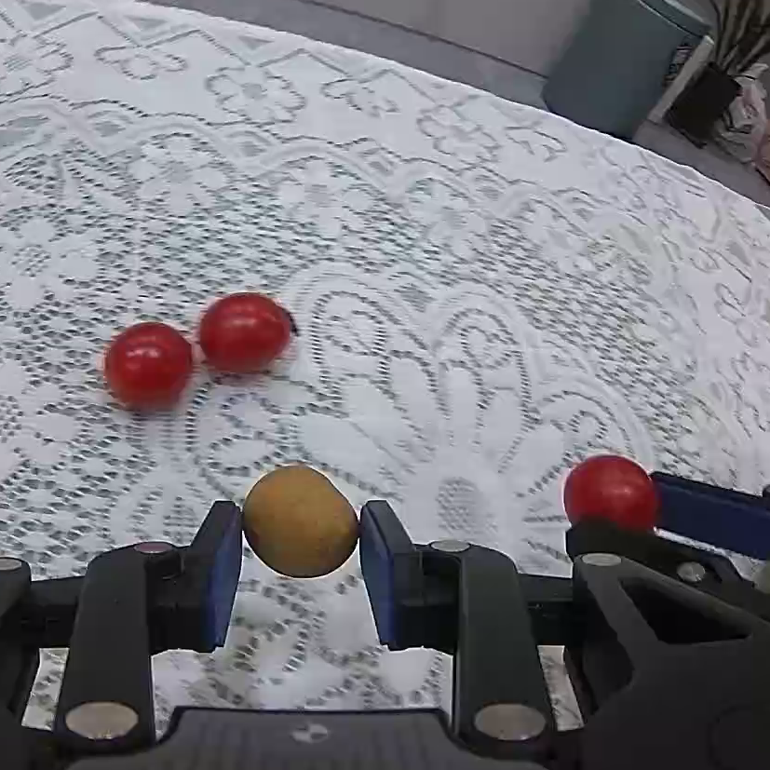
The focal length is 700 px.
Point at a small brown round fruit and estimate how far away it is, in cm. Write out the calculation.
Pixel: (303, 520)
Edges: (256, 481), (341, 566)
Apparent size = √((341 − 256)² + (566 − 481)²) = 120 px
Physical size ≈ 2.7 cm
Distance from the camera = focal length × physical size ÷ apparent size = 700 × 2.7 ÷ 120 = 15.8 cm
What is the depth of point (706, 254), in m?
0.471
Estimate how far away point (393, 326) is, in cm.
31.0
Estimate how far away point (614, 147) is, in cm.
51.9
